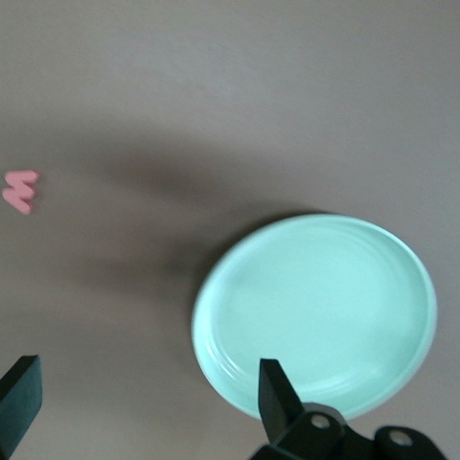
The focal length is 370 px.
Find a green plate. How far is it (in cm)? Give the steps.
Position in the image: (313, 316)
Edge pixels: (193, 315), (436, 318)
Span in pixels = √((436 − 193)² + (318 − 315)²) = 243 px
Actual span ≈ 19.8 cm
Distance from the camera = focal length × actual span / span in pixels = 370 × 19.8 / 243 = 30.1 cm
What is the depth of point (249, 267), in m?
0.31
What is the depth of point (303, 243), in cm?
30.4
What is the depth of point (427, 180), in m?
0.29
